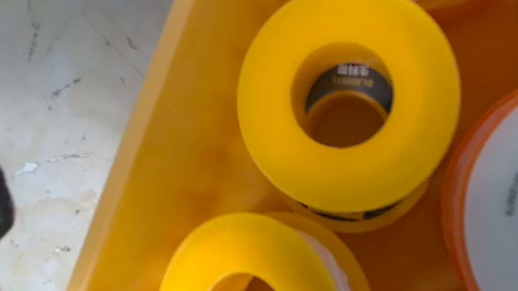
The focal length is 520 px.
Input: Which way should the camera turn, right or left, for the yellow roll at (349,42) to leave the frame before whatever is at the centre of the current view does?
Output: left
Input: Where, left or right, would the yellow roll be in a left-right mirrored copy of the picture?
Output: left
